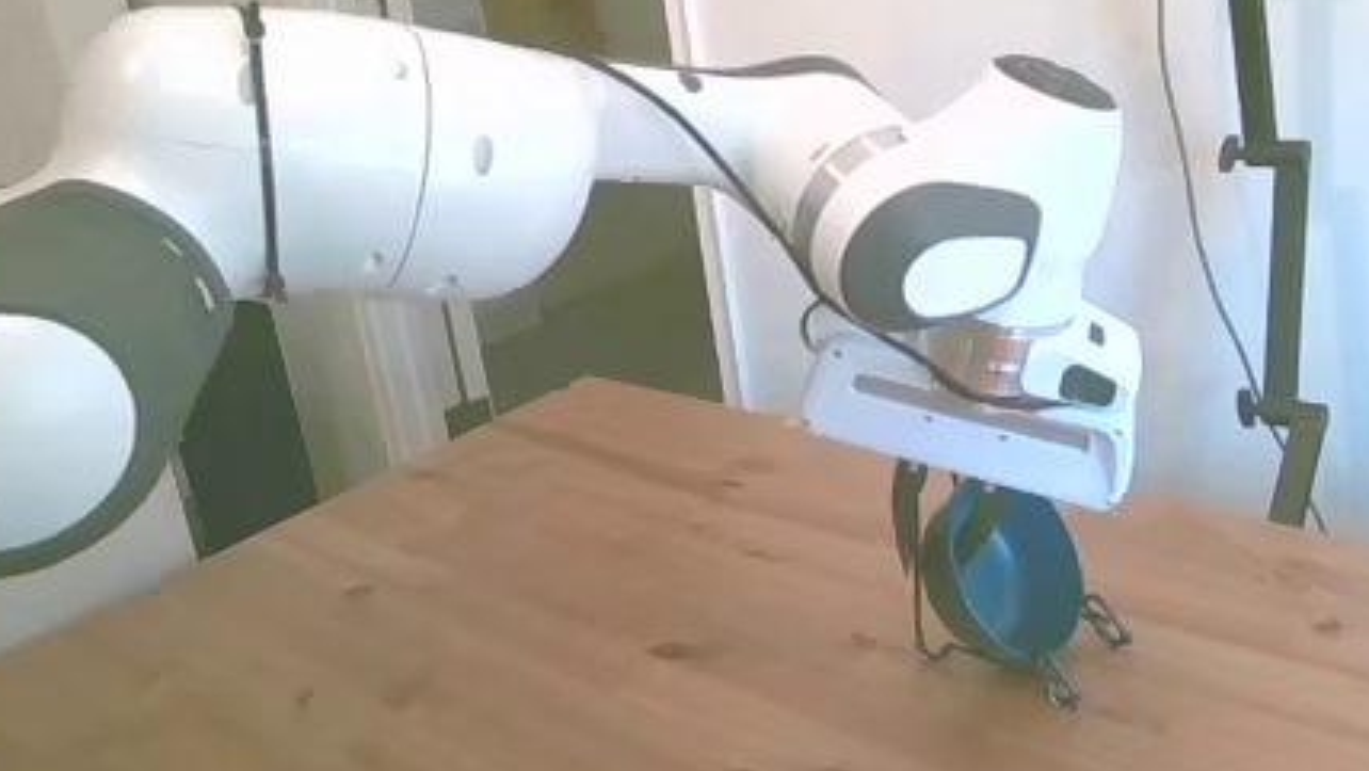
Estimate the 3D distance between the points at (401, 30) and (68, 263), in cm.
15.5
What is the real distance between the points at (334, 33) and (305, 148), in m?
0.05
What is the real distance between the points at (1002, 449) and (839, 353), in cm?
11.1
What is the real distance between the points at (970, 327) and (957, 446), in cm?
10.0
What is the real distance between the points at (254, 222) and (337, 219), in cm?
2.7
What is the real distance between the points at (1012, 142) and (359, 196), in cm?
31.5
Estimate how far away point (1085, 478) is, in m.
0.73
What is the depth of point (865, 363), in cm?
73.5
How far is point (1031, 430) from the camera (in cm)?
72.9
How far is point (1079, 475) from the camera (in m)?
0.73
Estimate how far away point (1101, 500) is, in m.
0.73
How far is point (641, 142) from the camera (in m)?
0.63
